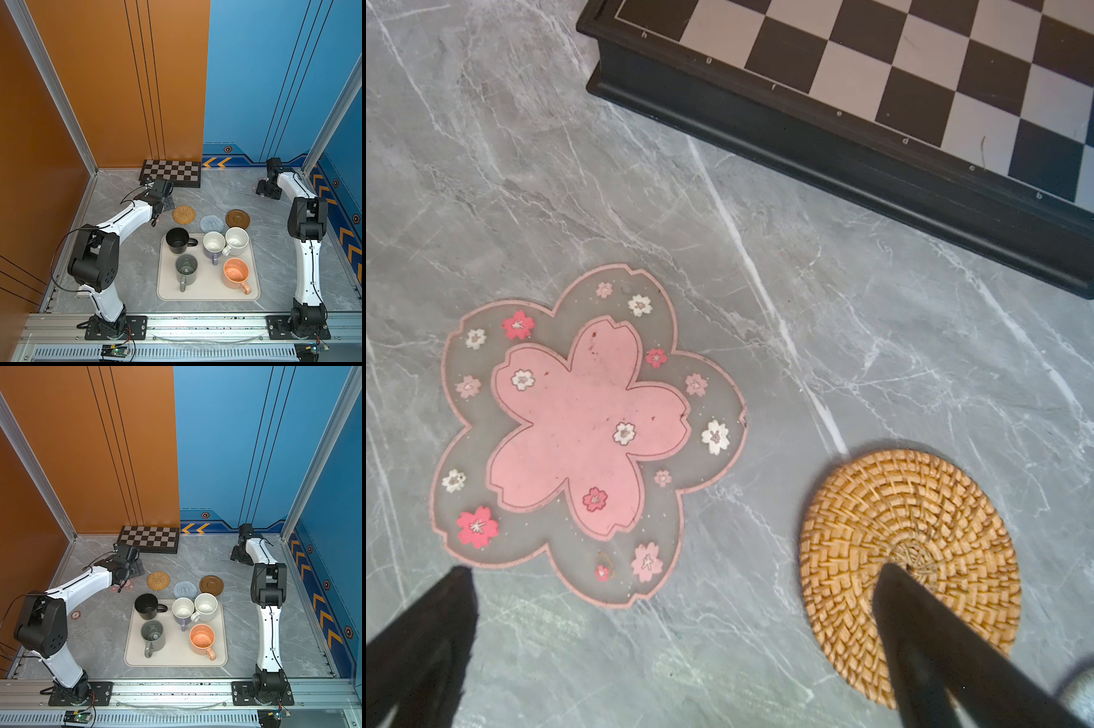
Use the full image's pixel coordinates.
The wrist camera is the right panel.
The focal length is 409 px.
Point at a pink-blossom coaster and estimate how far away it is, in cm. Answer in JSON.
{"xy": [588, 434], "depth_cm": 20.2}
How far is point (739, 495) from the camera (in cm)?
20.1
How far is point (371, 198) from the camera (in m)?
0.223
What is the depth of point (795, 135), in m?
0.218
